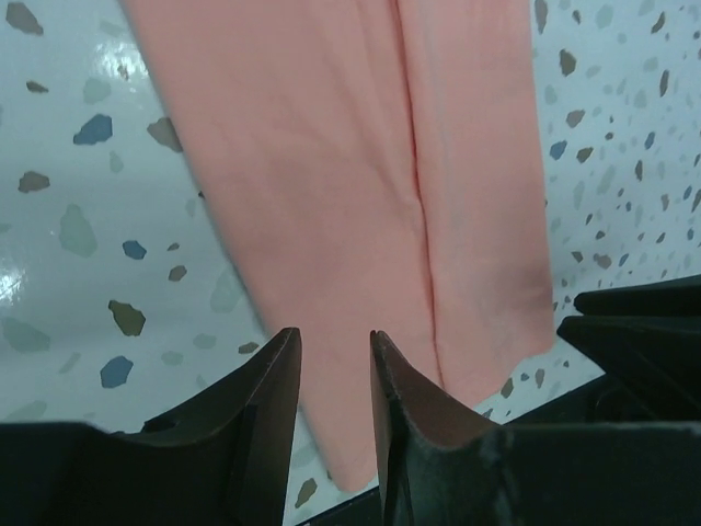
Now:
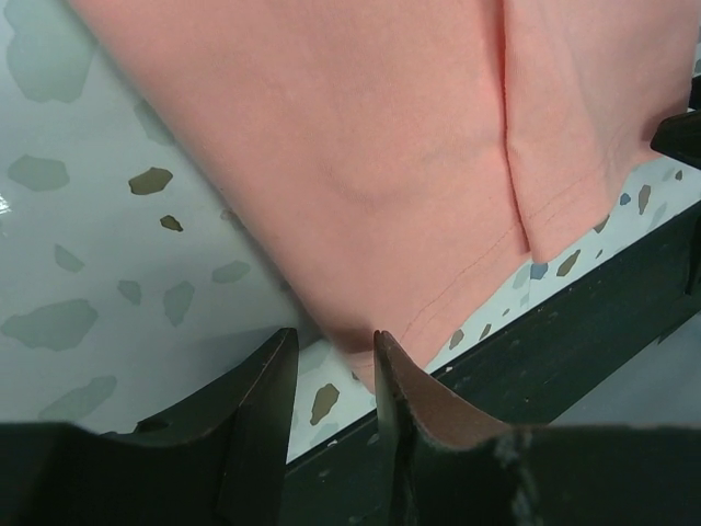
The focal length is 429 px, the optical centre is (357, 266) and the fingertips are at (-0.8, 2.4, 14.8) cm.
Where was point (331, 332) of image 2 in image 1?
[319, 442]
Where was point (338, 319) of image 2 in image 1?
[321, 438]
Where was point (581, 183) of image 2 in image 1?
[483, 367]
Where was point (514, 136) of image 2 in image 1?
[439, 338]
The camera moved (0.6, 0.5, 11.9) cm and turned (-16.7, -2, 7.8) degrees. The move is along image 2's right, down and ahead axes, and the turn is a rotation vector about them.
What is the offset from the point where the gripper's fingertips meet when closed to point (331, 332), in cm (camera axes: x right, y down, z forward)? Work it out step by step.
In image 1: (319, 442)
Lens distortion: small
Without the rotation = (319, 442) rotated by (16.7, 2, -7.8) degrees = (351, 310)
Shift in y = 310 - 332 = -22 px
Pixels from centre = 310 - 266 = 44 px
Depth = (focal length × move down - pixels from centre × move ahead) / shift = (429 × 0.5 - 44 × 11.9) / (-22) = (214.5 - 523.6) / (-22) = -309.1 / (-22) = 14.1 cm
Right of the camera = (x - centre x) × depth / focal length = (331 - 357) × 14.1 / 429 = -0.9 cm
Down from the camera = (y - centre y) × depth / focal length = (332 - 266) × 14.1 / 429 = 2.2 cm
Offset = (right, down, depth) - fingertips = (-0.9, 2.2, 14.1) - (-0.8, 2.4, 14.8) = (-0.1, -0.2, -0.7) cm
Would closing now pinch that exact spot? yes
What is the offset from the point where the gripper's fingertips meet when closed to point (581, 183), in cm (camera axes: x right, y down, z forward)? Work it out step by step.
In image 1: (483, 367)
Lens distortion: small
Without the rotation = (483, 367) rotated by (16.7, 2, -7.8) degrees = (501, 222)
Shift in x = 501 - 581 = -80 px
Pixels from centre = 501 - 357 = 144 px
Depth = (focal length × move right - pixels from centre × move ahead) / shift = (429 × 0.6 - 144 × 11.9) / (-80) = (257.4 - 1713.6) / (-80) = -1456.2 / (-80) = 18.2 cm
Right of the camera = (x - centre x) × depth / focal length = (581 - 357) × 18.2 / 429 = 9.5 cm
Down from the camera = (y - centre y) × depth / focal length = (183 - 266) × 18.2 / 429 = -3.5 cm
Offset = (right, down, depth) - fingertips = (9.5, -3.5, 18.2) - (-0.8, 2.4, 14.8) = (10.3, -5.9, 3.4) cm
Would closing now pinch that exact spot? no
